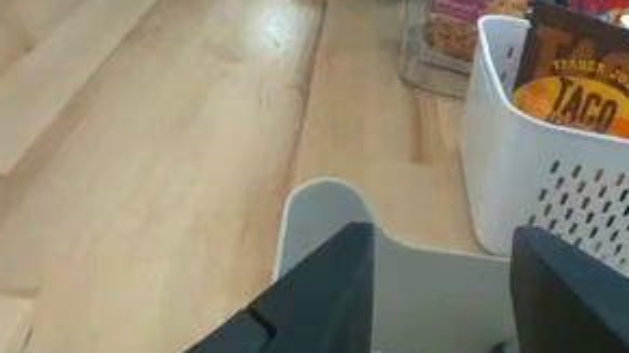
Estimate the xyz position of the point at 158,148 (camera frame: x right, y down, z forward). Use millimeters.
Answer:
(-86, -16, 405)

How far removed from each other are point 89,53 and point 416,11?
25.1 centimetres

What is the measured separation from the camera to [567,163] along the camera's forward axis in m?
0.322

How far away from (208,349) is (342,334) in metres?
0.016

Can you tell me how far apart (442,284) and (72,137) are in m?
0.229

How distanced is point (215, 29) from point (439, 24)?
177 mm

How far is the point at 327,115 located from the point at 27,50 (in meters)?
0.201

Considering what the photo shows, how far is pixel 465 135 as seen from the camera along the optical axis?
43.5 cm

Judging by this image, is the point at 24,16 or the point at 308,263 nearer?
the point at 308,263

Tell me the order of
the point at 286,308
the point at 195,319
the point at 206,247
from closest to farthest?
the point at 286,308 → the point at 195,319 → the point at 206,247

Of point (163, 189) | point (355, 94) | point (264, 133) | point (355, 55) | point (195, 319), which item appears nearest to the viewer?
point (195, 319)

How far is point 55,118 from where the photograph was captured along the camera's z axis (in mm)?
414

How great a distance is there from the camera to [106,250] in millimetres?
330

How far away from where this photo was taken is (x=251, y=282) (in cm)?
32.6

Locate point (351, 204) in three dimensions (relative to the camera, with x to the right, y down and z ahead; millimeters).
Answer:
(14, 10, 259)

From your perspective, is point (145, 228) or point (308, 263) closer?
point (308, 263)

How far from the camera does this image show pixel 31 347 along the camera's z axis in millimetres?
281

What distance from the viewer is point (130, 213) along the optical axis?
355 millimetres

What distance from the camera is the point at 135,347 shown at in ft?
0.942

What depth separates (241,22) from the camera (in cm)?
57.6

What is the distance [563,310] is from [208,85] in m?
0.415

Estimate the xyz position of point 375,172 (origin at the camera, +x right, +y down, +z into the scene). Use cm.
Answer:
(3.7, -0.3, 42.0)

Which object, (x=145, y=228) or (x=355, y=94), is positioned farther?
(x=355, y=94)
